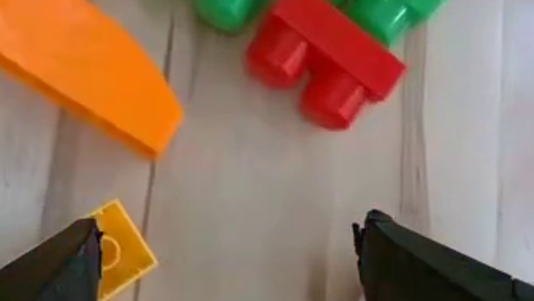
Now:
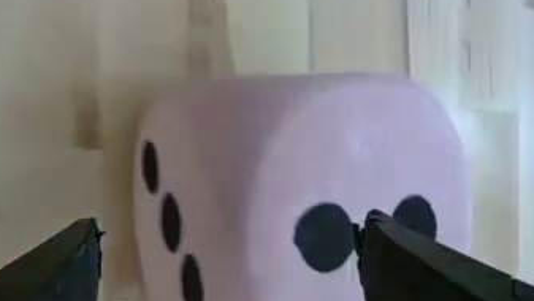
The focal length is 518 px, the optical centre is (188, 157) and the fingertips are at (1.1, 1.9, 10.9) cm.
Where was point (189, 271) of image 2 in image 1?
out of view
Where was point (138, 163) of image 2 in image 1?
out of view
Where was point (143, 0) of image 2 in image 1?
[365, 195]
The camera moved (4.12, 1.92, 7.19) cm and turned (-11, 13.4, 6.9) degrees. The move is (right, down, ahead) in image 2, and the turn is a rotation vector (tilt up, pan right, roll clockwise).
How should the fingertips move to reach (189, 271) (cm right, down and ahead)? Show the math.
Match in image 1: out of view, so can't triangulate
Depth by eye ≈ 14.0 cm
Right of the camera = (x - centre x) × depth / focal length = (189 - 188) × 14.0 / 518 = 0.0 cm
Down from the camera = (y - centre y) × depth / focal length = (271 - 157) × 14.0 / 518 = 3.1 cm
From the fingertips = (right, down, depth) - fingertips = (0.0, 3.1, 14.0) - (1.1, 1.9, 10.9) = (-1.1, 1.2, 3.1) cm
Would the fingertips close on that exact spot? no
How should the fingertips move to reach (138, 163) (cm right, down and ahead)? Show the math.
Match in image 1: out of view, so can't triangulate
Depth by eye ≈ 17.7 cm
Right of the camera = (x - centre x) × depth / focal length = (138 - 188) × 17.7 / 518 = -1.7 cm
Down from the camera = (y - centre y) × depth / focal length = (163 - 157) × 17.7 / 518 = 0.2 cm
From the fingertips = (right, down, depth) - fingertips = (-1.7, 0.2, 17.7) - (1.1, 1.9, 10.9) = (-2.8, -1.7, 6.8) cm
Would the fingertips close on that exact spot? no
